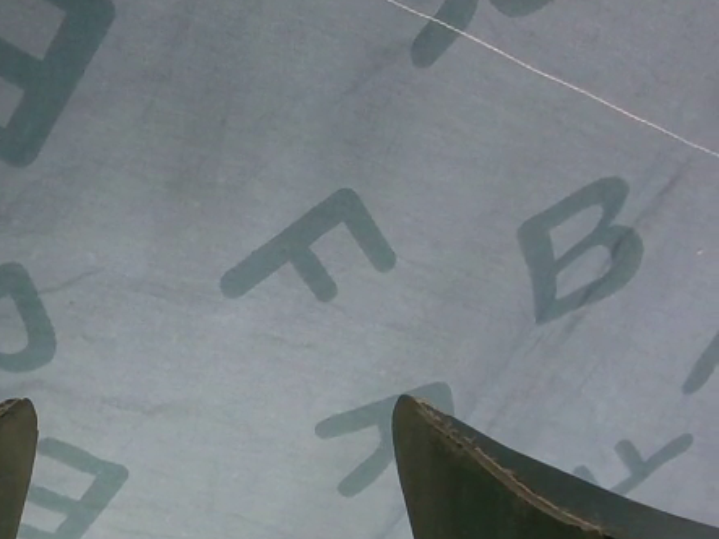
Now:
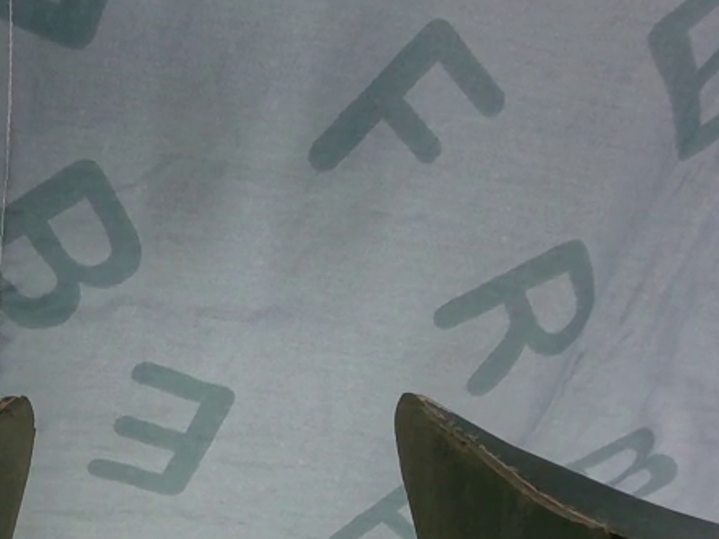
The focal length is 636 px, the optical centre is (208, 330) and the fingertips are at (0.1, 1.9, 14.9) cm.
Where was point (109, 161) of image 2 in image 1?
[35, 266]
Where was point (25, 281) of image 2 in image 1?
out of view
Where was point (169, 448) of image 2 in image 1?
[62, 512]
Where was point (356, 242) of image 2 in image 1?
[253, 359]
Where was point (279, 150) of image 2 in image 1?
[194, 275]
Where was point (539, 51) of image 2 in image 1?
[429, 226]
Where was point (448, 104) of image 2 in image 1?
[347, 257]
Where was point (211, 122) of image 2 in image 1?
[135, 245]
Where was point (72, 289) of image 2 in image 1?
out of view
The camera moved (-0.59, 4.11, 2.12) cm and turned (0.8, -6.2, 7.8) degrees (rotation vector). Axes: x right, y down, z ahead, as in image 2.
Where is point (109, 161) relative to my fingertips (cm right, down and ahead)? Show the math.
Match in image 1: (35, 266)
Lens distortion: small
With the camera's turn undone = (35, 266) rotated by (-0.8, 6.2, -7.8) degrees = (101, 295)
Shift in y = 295 − 161 = 134 px
Pixels from centre = 295 − 330 = -35 px
Depth = (focal length × move down − pixels from centre × move ahead) ÷ shift = (636 × 4.11 − (-35) × 2.12) ÷ 134 = (2613.96 − (-74.2)) ÷ 134 = 2688.16 ÷ 134 = 20.1 cm
Right of the camera = (x − centre x) × depth ÷ focal length = (109 − 208) × 20.1 ÷ 636 = -3.1 cm
Down from the camera = (y − centre y) × depth ÷ focal length = (161 − 330) × 20.1 ÷ 636 = -5.3 cm
From the fingertips = (right, down, depth) − fingertips = (-3.1, -5.3, 20.1) − (0.1, 1.9, 14.9) = (-3.2, -7.2, 5.2) cm
Between the fingers? no
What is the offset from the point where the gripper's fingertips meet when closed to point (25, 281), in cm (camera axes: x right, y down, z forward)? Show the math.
Match in image 1: out of view, so can't triangulate
Depth by eye ≈ 21.5 cm
Right of the camera = (x − centre x) × depth ÷ focal length = (25 − 208) × 21.5 ÷ 636 = -6.2 cm
Down from the camera = (y − centre y) × depth ÷ focal length = (281 − 330) × 21.5 ÷ 636 = -1.7 cm
From the fingertips = (right, down, depth) − fingertips = (-6.2, -1.7, 21.5) − (0.1, 1.9, 14.9) = (-6.3, -3.6, 6.6) cm
Between the fingers? no
